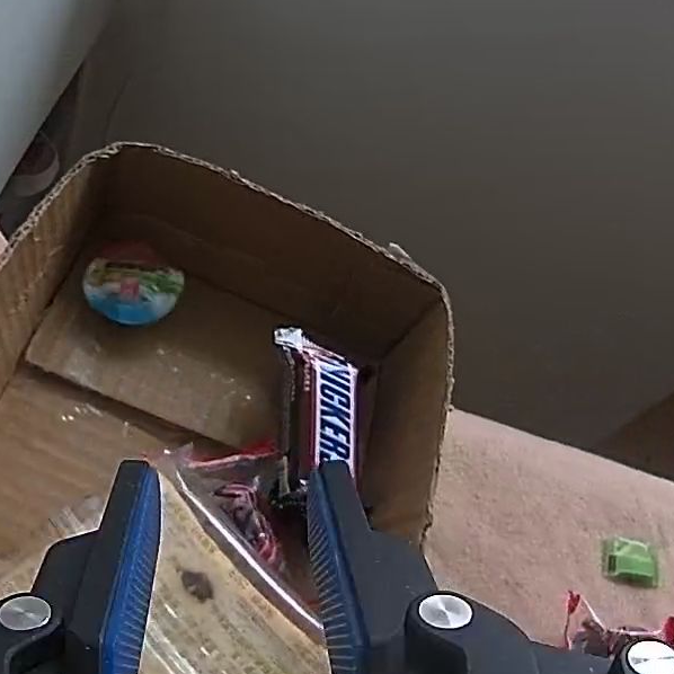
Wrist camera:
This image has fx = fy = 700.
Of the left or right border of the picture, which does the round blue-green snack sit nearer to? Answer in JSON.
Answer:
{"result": "left"}
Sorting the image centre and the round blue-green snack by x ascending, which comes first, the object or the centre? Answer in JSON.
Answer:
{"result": "the object"}
